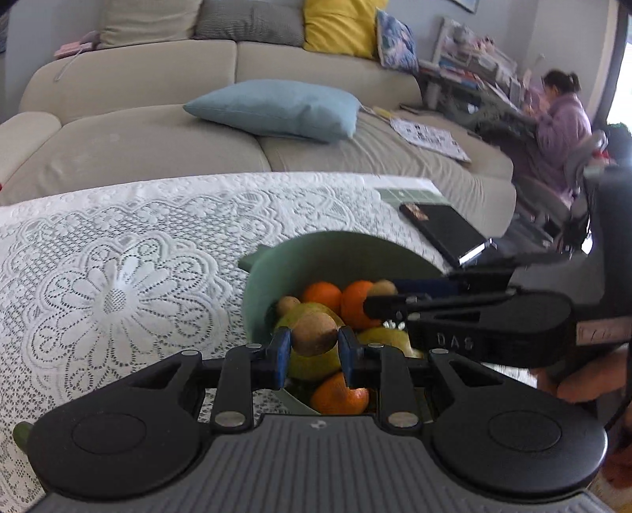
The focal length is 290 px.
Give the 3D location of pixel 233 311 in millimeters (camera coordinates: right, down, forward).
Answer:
(-86, 49, 291)

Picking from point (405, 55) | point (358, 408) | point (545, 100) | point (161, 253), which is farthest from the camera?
point (545, 100)

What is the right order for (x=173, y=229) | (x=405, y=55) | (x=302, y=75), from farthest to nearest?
(x=405, y=55) → (x=302, y=75) → (x=173, y=229)

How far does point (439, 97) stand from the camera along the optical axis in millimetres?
1396

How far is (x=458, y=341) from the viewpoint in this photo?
0.393 feet

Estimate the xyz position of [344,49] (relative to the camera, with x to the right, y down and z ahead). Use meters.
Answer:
(0.123, -0.995, 1.101)

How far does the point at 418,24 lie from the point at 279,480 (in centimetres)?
192.8

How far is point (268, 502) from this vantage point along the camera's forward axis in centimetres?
3.7

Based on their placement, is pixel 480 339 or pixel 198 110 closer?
pixel 480 339

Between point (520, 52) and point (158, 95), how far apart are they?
7.931ft

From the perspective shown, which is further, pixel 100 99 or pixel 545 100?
pixel 545 100

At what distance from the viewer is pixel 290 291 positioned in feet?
0.907

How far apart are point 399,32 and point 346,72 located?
398mm

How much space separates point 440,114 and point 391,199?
3.688ft

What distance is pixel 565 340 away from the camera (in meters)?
0.094

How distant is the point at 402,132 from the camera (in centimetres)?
97.8

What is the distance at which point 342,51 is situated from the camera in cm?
110.7

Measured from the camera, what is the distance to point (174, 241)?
352mm

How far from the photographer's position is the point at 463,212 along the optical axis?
2.910 ft

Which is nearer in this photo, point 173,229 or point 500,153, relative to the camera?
point 173,229

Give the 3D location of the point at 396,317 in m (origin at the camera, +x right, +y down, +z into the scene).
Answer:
(0.048, 0.033, 0.173)

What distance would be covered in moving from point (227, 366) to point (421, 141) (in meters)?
1.083

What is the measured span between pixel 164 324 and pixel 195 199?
0.239 metres
